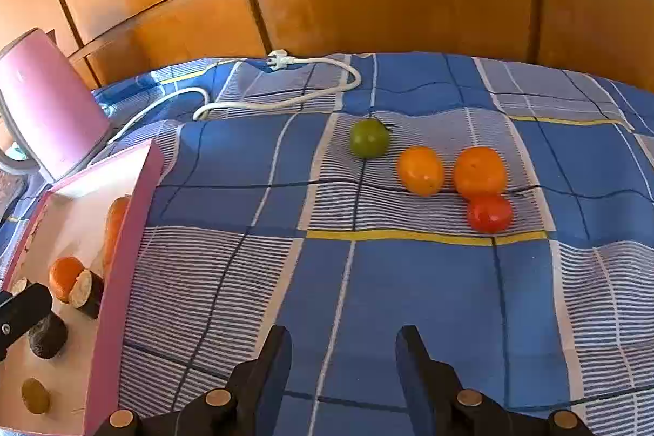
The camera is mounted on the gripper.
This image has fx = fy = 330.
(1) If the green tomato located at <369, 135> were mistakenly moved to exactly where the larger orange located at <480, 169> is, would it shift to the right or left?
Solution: Right.
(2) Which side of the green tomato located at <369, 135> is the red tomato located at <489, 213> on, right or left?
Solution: Right.
